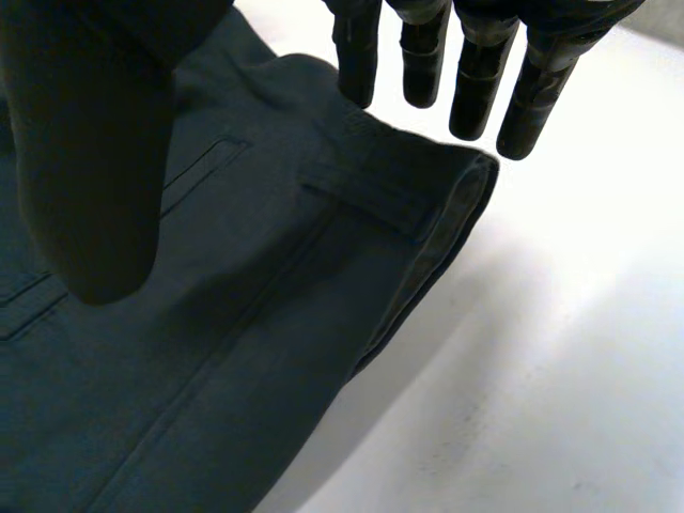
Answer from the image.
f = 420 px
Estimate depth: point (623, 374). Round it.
approx. 0.21 m

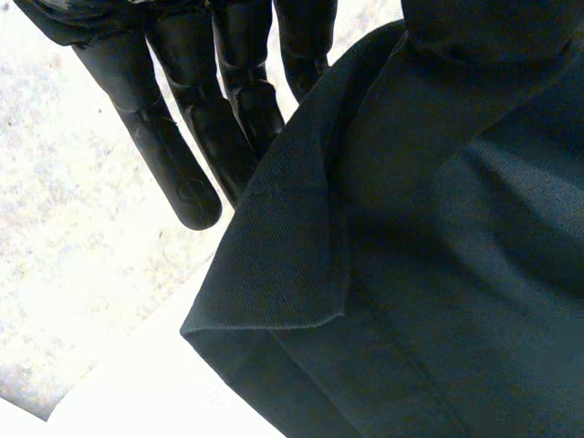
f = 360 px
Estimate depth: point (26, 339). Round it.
approx. 0.59 m

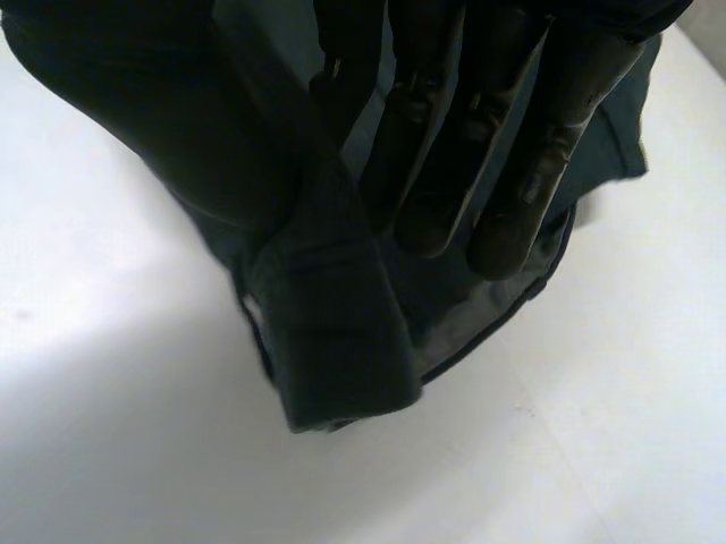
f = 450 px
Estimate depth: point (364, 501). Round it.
approx. 0.17 m

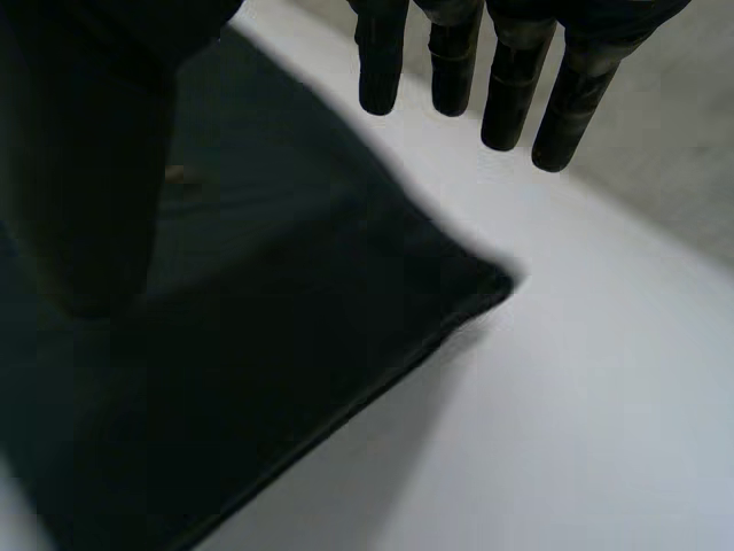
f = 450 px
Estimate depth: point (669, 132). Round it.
approx. 0.55 m

